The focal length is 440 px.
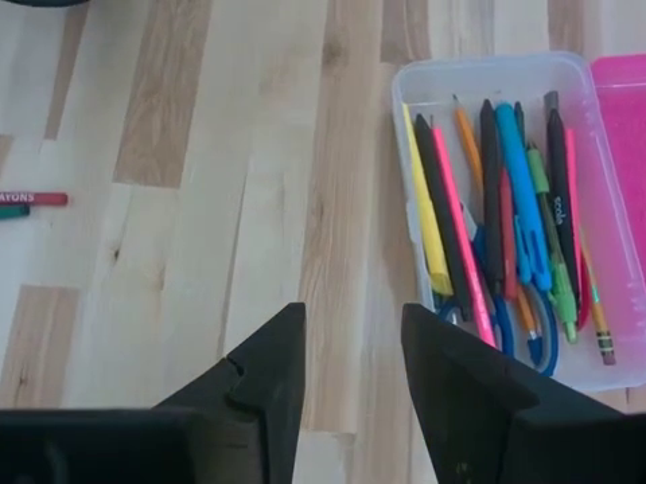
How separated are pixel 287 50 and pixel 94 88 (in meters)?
0.14

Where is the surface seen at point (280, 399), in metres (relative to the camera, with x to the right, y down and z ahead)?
(-0.007, 0.025, 0.068)

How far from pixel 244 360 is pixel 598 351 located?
11.31 inches

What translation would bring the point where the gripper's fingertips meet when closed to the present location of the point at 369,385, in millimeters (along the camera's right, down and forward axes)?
(21, 71, 166)

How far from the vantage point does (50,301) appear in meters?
0.27

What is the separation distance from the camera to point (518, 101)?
1.044 feet

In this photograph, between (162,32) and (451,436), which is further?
(162,32)

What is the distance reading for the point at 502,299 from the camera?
0.890ft

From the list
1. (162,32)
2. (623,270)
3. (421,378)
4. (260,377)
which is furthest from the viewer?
(162,32)

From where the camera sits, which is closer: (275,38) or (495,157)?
(495,157)

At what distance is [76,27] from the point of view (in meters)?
0.32

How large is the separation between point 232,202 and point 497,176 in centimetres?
17.8

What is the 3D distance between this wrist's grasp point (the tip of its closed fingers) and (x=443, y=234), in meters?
0.19

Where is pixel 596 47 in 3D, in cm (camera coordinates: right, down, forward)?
(21.5, -15.3, 34.6)

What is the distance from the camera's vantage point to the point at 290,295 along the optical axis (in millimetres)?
284

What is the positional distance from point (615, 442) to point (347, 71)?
0.32 meters

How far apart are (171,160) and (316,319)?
0.483ft

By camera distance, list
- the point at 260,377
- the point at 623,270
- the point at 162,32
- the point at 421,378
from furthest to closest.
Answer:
the point at 162,32 → the point at 623,270 → the point at 421,378 → the point at 260,377

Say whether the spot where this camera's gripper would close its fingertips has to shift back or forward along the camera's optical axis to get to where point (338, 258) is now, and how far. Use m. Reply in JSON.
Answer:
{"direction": "forward", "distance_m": 0.183}

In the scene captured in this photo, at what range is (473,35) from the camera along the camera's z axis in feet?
1.12

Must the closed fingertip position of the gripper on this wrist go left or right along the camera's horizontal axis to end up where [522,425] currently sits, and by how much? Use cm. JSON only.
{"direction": "right", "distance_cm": 1.8}

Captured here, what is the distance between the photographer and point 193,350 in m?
0.27

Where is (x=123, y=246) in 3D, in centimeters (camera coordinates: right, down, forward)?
(-13.2, 0.3, 28.3)

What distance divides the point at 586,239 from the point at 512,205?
0.184 feet

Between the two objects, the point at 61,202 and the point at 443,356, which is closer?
the point at 443,356

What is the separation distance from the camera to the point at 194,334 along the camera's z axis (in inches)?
10.79

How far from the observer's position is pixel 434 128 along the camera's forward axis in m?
0.30
